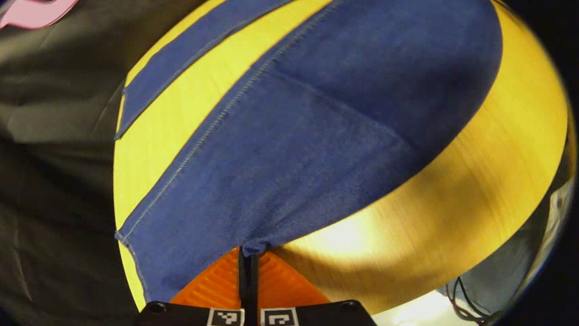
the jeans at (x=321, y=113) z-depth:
17.0 centimeters
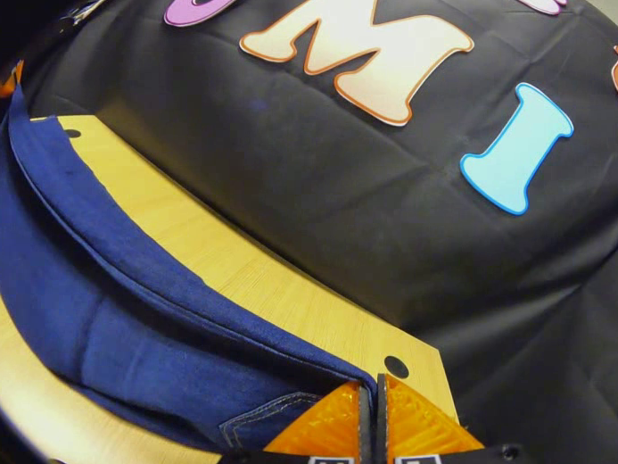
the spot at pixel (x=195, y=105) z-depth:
43.6 centimeters
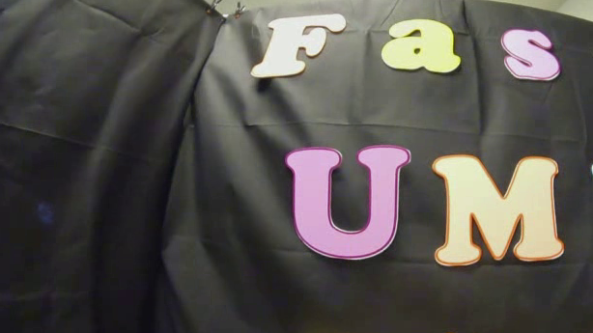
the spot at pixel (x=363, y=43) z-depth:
94.1 centimeters
